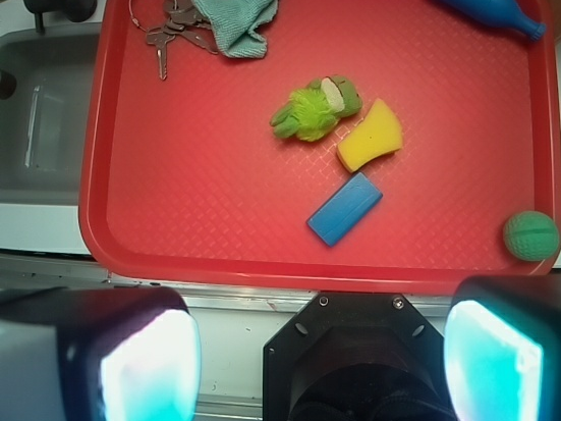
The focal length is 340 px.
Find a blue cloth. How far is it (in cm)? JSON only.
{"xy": [242, 1], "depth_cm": 29.6}
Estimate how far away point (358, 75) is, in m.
0.304
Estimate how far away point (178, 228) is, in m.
0.296
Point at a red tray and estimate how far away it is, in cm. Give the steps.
Pixel: (123, 232)
Edge pixels: (90, 110), (558, 128)
Span in the image = sqrt((558 - 90)**2 + (128 - 110)**2) = 468 px
Physical span ~ 41.7 cm
Depth = focal length * physical span / span in the image = 340 * 41.7 / 468 = 30.3 cm
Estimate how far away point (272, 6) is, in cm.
30.9
